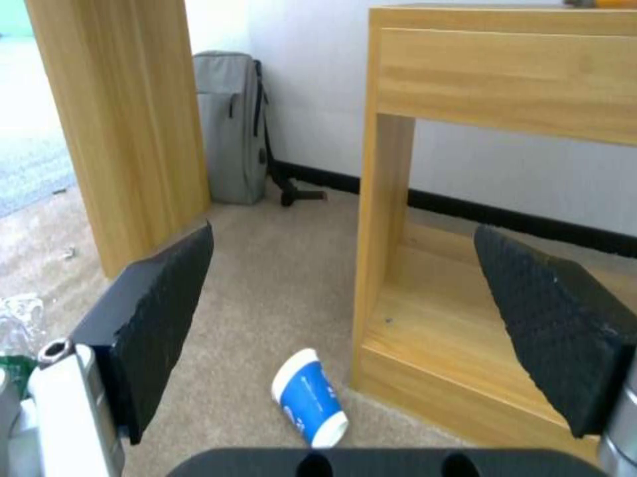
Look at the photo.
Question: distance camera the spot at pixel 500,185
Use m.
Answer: About 0.97 metres.

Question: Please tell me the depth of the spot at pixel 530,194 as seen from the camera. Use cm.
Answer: About 94 centimetres.

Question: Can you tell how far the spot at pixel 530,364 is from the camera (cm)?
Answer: About 9 centimetres.

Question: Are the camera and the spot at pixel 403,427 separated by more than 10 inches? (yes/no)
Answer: Yes.

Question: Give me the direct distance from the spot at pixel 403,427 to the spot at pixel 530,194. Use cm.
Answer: About 71 centimetres.

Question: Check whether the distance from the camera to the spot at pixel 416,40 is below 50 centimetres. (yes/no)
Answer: Yes.

